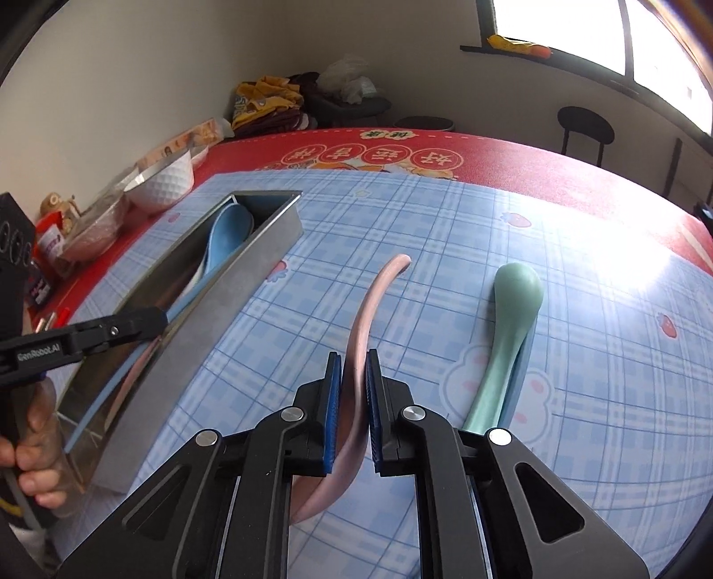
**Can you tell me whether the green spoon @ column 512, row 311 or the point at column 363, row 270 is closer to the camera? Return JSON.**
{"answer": "green spoon @ column 512, row 311"}

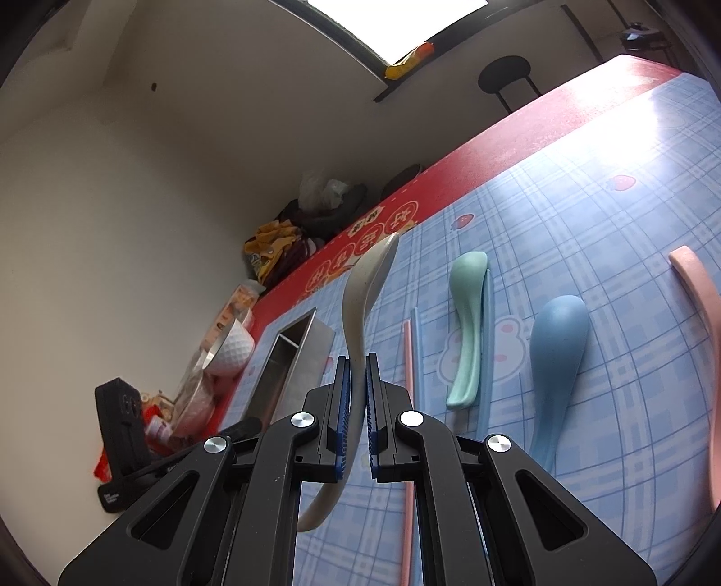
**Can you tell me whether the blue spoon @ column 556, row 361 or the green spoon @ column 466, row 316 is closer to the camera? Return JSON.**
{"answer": "blue spoon"}

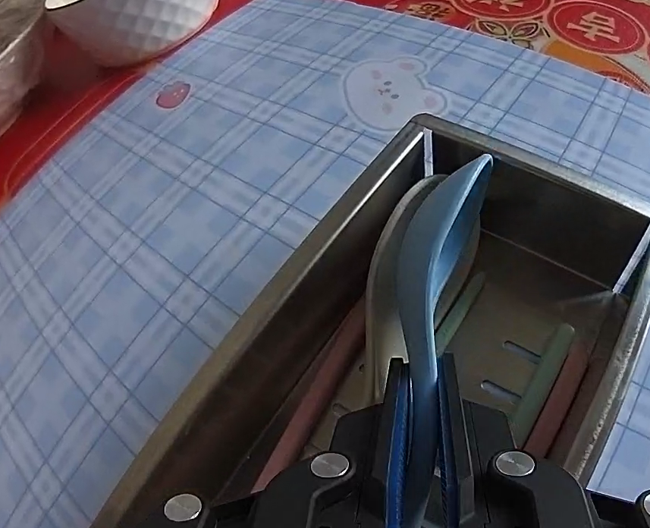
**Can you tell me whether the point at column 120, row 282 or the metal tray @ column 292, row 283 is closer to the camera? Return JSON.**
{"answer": "metal tray @ column 292, row 283"}

